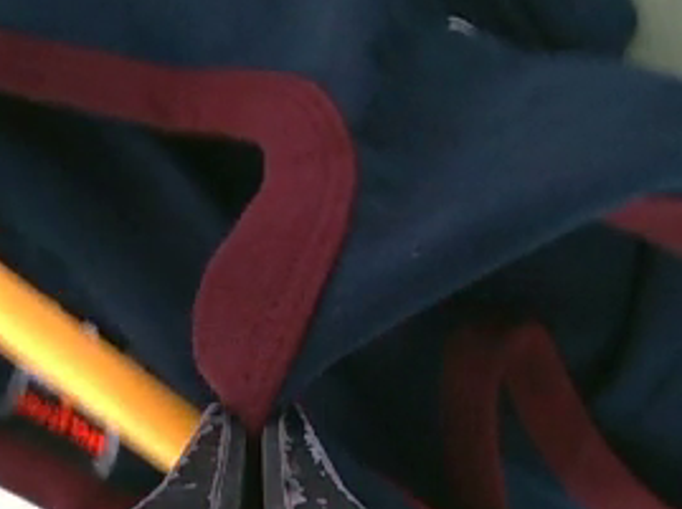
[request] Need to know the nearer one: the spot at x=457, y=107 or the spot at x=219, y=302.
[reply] spot at x=219, y=302
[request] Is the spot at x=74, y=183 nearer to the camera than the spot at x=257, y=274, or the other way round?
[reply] spot at x=257, y=274
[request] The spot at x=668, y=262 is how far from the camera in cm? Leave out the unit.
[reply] 27.5
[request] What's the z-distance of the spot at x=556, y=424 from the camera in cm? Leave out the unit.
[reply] 27.1
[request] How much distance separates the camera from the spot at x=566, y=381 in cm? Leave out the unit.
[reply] 27.0
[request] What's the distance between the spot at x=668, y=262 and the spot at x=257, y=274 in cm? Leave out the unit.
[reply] 15.5
